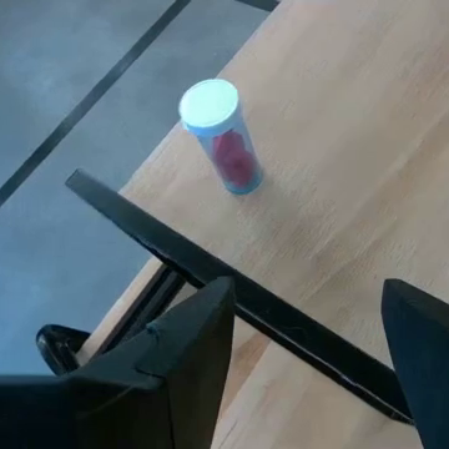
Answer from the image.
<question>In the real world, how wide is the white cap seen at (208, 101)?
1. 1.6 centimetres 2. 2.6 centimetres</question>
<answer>2. 2.6 centimetres</answer>
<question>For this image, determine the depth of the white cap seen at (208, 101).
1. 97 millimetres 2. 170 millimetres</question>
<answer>2. 170 millimetres</answer>
